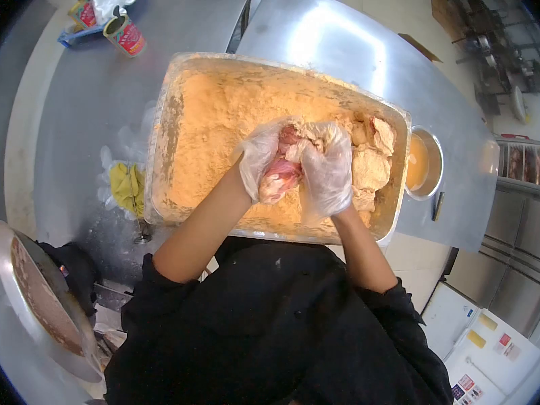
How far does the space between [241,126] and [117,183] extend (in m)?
0.345

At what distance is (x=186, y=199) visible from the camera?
445 millimetres

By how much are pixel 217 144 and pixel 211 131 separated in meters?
0.033

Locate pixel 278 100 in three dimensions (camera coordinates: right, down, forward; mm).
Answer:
(18, -228, 423)

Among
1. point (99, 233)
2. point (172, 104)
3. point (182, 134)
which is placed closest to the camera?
point (172, 104)

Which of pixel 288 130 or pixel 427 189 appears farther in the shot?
pixel 427 189

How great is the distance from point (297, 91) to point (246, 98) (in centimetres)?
11.6

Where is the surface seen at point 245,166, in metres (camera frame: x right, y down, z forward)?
(-0.029, -0.042, 0.241)

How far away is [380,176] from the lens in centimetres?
41.4

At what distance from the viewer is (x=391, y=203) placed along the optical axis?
43.2 centimetres

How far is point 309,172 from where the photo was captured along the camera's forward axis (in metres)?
0.245

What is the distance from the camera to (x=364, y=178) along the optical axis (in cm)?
42.5

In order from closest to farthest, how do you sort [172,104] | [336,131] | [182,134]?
[336,131]
[172,104]
[182,134]

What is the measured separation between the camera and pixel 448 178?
58.1 centimetres

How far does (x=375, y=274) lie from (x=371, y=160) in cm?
24.5

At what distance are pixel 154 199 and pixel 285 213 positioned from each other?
0.906ft

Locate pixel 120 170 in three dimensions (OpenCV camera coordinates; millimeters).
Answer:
(-373, -82, 414)

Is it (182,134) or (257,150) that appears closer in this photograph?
(257,150)

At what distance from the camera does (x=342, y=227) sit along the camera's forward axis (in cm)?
29.1

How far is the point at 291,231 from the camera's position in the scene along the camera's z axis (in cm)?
39.2

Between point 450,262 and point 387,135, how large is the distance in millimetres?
2827

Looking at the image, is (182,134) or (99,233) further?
(99,233)

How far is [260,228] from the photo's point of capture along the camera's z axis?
384 mm
